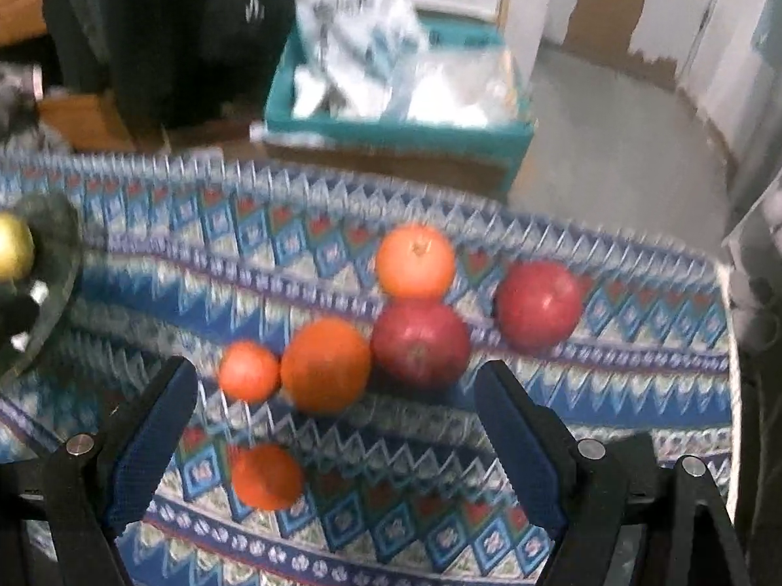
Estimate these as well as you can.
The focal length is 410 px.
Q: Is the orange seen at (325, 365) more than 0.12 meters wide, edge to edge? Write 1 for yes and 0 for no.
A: 0
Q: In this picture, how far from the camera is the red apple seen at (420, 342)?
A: 0.251 meters
